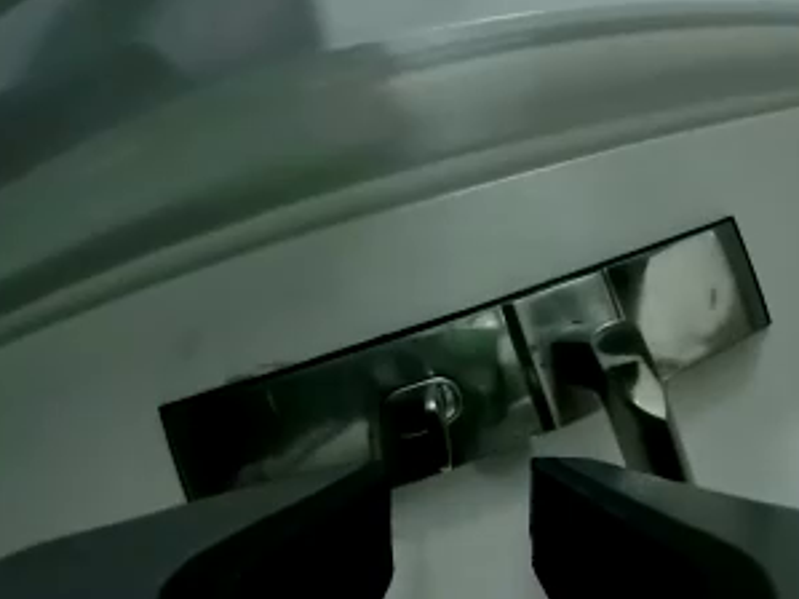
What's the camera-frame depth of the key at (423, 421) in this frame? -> Roughly 17.0 centimetres from the viewpoint.
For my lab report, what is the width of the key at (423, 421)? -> My estimate is 3.1 centimetres.
